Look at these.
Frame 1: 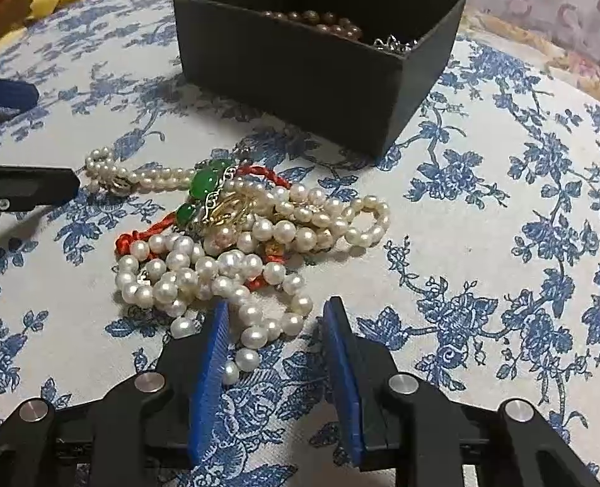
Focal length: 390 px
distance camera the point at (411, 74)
5.9 in

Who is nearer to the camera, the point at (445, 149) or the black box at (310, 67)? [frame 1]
The black box at (310, 67)

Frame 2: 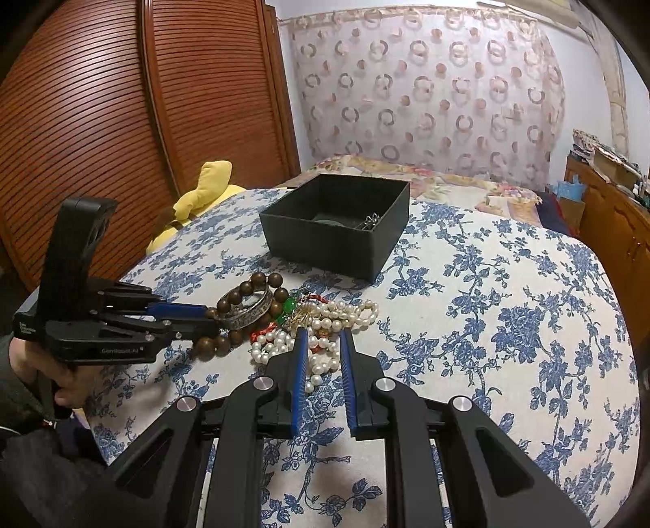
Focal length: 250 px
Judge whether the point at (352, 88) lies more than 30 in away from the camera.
Yes

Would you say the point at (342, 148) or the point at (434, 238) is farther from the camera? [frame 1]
The point at (342, 148)

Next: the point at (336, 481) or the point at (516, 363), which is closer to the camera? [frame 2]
The point at (336, 481)

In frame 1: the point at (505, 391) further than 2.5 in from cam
Yes

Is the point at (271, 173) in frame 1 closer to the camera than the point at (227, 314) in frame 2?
Yes

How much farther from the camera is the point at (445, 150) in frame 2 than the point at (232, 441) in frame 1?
62.6 in

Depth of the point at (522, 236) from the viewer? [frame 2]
10.0 in

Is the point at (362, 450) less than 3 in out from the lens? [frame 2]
No

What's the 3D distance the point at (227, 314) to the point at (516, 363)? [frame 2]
9.4 in

